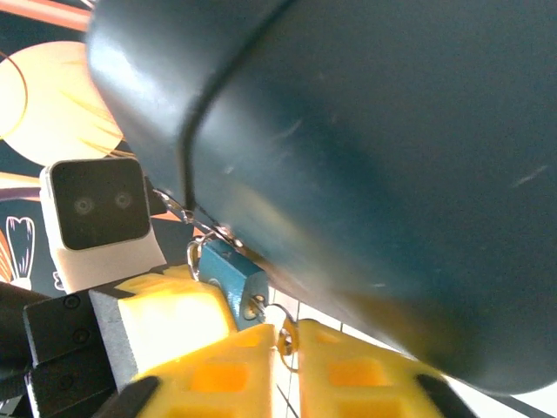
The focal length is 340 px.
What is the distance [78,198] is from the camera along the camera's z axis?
0.159 metres

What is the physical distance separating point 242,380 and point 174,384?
0.047ft

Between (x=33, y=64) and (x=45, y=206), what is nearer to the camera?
(x=45, y=206)

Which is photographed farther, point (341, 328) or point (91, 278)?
point (341, 328)

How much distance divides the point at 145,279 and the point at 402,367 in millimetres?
106

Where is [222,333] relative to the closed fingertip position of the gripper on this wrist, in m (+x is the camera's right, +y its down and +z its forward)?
(-0.019, 0.002, 0.010)

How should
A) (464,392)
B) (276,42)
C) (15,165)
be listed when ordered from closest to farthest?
(276,42) → (464,392) → (15,165)

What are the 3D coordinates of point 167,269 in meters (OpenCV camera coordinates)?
(-0.051, 0.026, 0.157)

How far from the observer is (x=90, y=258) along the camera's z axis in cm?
16.7

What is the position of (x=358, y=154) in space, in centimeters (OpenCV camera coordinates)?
(1.1, -0.8, 4.6)

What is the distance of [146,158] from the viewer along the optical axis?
0.252 feet

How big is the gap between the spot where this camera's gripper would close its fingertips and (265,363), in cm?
2.6

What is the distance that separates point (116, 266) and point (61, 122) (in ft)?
2.057

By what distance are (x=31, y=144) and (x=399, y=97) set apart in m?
0.779

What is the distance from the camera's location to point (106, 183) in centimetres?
16.8

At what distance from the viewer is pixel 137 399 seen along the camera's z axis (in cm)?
5.7

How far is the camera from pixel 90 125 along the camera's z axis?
0.674 metres

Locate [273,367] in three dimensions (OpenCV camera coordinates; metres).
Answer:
(-0.001, 0.034, 0.075)

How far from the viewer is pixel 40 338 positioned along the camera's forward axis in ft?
0.444

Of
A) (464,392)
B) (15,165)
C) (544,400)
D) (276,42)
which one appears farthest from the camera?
(15,165)

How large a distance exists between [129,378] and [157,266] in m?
0.060

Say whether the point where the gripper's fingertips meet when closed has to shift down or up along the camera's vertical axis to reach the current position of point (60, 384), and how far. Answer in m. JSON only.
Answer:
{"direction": "down", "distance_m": 0.034}

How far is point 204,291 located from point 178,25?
0.078 m

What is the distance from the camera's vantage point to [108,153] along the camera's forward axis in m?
0.677

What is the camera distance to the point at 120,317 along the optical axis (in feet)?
0.373

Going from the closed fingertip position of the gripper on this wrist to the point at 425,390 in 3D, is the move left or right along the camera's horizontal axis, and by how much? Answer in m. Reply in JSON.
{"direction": "right", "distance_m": 0.023}

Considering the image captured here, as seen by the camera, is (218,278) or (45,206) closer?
(218,278)
